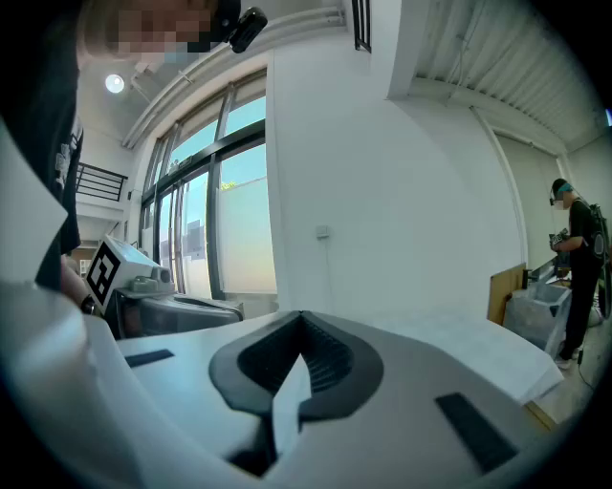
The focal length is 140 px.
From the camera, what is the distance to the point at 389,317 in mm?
585

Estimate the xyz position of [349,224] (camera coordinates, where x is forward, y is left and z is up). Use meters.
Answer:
(0.916, -0.291, 0.112)

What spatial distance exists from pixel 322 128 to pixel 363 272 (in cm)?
115.7

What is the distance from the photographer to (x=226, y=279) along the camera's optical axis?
5.137 ft

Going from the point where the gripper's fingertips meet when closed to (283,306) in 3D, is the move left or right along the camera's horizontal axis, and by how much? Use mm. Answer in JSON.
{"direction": "left", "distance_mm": 146}

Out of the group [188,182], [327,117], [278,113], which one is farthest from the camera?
[188,182]

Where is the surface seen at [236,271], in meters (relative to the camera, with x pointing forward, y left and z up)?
(1.527, 0.772, -0.337)

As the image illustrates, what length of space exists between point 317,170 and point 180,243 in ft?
7.200

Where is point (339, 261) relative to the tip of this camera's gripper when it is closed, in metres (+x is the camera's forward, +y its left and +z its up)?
(0.813, -0.235, -0.073)

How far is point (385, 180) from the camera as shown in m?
0.864

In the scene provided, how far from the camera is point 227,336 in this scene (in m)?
0.064

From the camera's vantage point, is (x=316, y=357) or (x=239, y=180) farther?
(x=239, y=180)

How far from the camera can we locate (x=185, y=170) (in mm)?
1799

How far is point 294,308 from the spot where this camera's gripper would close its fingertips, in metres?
0.971

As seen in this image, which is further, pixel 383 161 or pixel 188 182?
pixel 188 182

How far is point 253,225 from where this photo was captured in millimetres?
1490

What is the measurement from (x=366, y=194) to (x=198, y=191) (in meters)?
2.168

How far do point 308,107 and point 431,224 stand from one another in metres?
1.425

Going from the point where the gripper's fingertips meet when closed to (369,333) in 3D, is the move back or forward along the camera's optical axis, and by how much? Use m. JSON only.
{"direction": "back", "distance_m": 0.036}

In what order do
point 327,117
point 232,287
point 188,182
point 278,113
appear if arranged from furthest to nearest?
1. point 188,182
2. point 232,287
3. point 278,113
4. point 327,117

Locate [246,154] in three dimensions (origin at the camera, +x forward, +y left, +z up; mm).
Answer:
(1599, 746, 1119)

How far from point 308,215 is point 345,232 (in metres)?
0.280

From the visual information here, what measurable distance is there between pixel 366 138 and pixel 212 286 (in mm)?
2154

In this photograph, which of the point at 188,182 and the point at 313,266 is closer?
the point at 313,266

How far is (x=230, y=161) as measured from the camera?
1658 mm

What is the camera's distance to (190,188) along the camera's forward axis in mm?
1809

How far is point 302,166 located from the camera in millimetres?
1019
